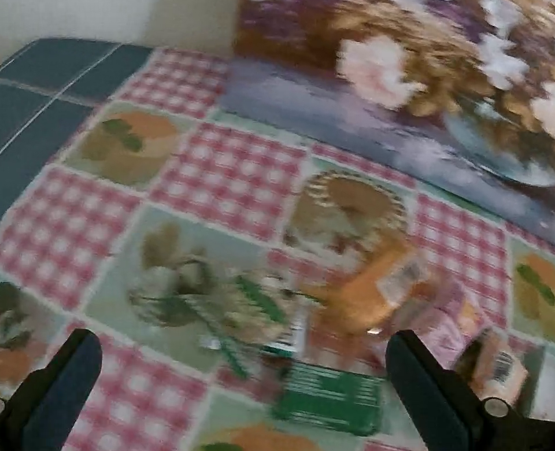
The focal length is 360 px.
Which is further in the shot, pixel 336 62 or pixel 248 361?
pixel 336 62

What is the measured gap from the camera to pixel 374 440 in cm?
22.1

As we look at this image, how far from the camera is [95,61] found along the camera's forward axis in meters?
0.438

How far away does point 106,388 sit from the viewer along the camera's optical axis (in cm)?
21.7

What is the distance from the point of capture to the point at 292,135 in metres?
0.382

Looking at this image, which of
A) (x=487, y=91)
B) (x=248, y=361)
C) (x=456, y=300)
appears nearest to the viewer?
(x=248, y=361)

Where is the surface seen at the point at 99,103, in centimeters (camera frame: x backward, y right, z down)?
(-38.2, -21.8, -15.4)

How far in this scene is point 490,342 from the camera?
0.250 m

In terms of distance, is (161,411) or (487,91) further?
(487,91)

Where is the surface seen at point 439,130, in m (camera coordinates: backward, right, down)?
(-0.327, 0.167, -0.096)

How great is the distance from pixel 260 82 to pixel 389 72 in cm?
13.6

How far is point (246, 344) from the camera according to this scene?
210 mm

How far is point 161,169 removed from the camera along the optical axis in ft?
1.092

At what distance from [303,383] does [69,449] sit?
177mm

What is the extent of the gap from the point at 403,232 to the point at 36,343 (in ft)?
1.111

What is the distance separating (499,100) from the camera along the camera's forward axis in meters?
0.285

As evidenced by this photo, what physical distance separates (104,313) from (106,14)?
1.529 feet

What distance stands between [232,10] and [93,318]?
0.400m

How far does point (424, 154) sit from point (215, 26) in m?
0.315

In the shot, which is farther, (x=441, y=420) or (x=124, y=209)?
(x=124, y=209)

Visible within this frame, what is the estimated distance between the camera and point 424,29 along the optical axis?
27.2cm

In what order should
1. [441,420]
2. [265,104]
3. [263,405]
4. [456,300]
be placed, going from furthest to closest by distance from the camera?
[265,104], [456,300], [263,405], [441,420]

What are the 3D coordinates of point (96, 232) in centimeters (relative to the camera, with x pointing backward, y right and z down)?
(-28.6, -16.0, 0.6)
